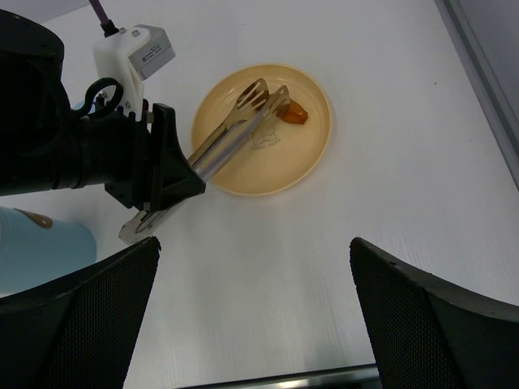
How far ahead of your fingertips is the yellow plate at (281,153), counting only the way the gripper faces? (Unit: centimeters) In the pointing direction, the distance still to close between the jaws and the yellow plate is 24.9 centimeters.
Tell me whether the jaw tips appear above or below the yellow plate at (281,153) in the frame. The jaw tips appear below the yellow plate at (281,153) in the frame.
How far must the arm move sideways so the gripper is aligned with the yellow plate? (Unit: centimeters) The arm's lateral step to align the jaws with the yellow plate is 3.5 centimeters right.
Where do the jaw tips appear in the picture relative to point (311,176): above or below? The jaw tips appear below point (311,176) in the picture.
